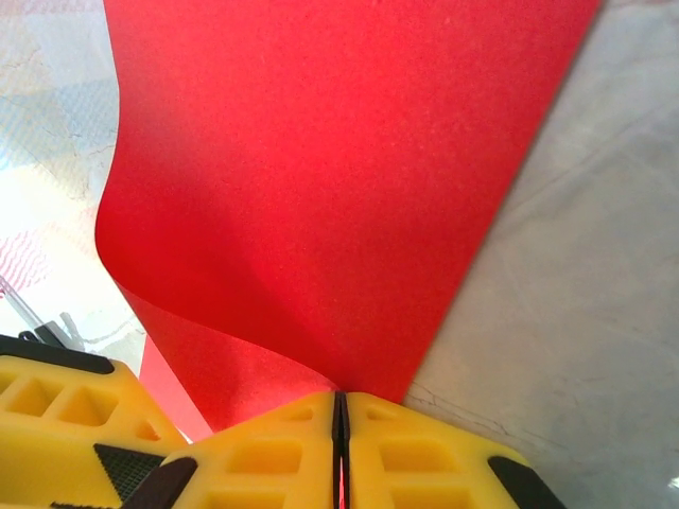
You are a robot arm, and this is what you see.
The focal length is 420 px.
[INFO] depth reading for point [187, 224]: 10.5 centimetres.
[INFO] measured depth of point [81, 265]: 21.2 centimetres.
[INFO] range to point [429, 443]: 6.9 centimetres.
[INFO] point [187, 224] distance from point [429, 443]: 7.5 centimetres.
